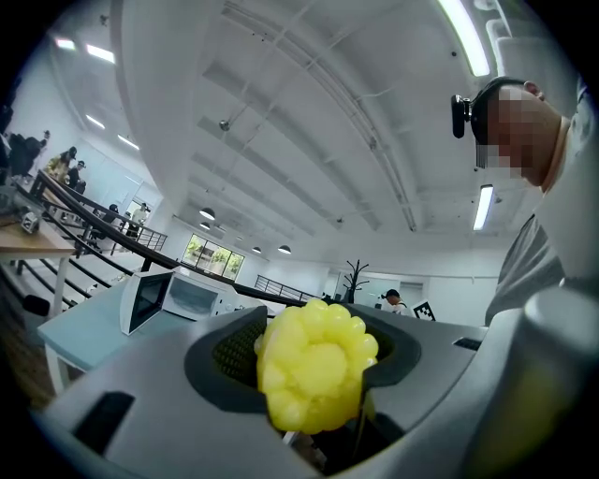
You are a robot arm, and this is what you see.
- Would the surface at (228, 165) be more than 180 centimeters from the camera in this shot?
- Yes.
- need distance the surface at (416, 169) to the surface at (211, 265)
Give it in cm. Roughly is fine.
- About 746 centimeters.
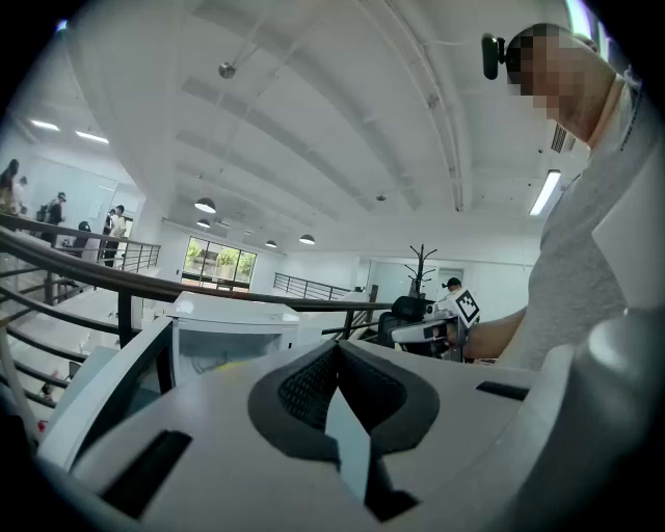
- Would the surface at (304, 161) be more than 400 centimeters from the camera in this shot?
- No.
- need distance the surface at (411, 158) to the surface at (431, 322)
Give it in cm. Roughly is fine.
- About 335 centimeters.
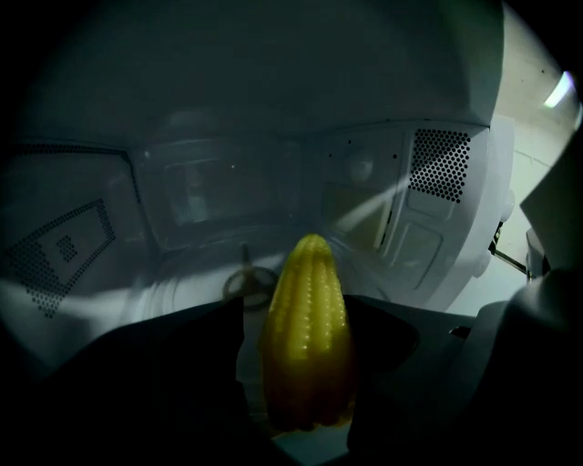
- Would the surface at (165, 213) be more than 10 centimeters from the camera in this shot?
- Yes.
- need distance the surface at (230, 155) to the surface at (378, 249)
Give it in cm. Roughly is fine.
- About 26 centimeters.
